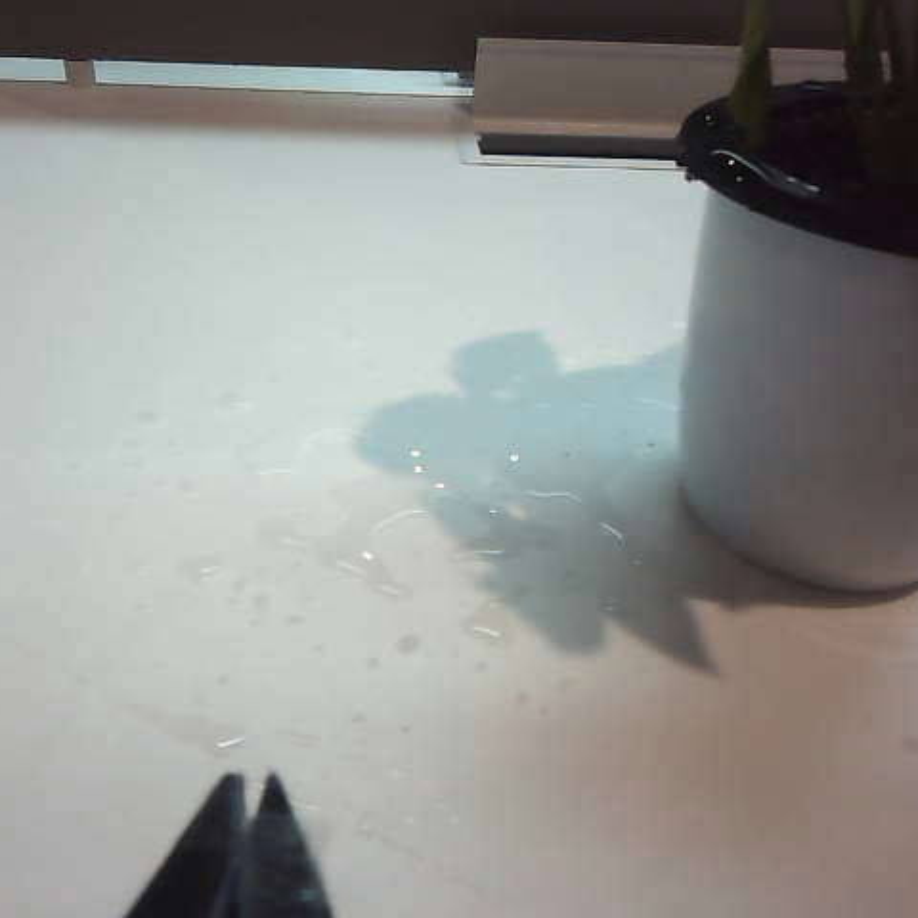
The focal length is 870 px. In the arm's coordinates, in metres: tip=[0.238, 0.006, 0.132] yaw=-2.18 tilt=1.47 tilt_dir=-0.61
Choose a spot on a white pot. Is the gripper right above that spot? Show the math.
White pot: pixel (808, 381)
Where the gripper would land: below the picture
Gap right in the picture ≈ 0.134 m
Gap up in the picture ≈ 0.149 m
Picture right, in the arm's axes = (cos(yaw), sin(yaw)) = (cos(-2.18), sin(-2.18)) = (-0.572, -0.820)
Picture up, in the arm's axes = (-sin(yaw), cos(yaw)) = (0.820, -0.572)
Move = gap right × picture right + gap up × picture up = 0.134 × (-0.572, -0.820) + 0.149 × (0.820, -0.572) = (0.046, -0.195) m
New position = tip + move = (0.238, 0.006) + (0.046, -0.195) = (0.284, -0.189) m
Length of the move = √(0.046² + (-0.195)²) = 0.200 m
Lined up (within 0.02 m)? 0.200 ≥ 0.02, so no
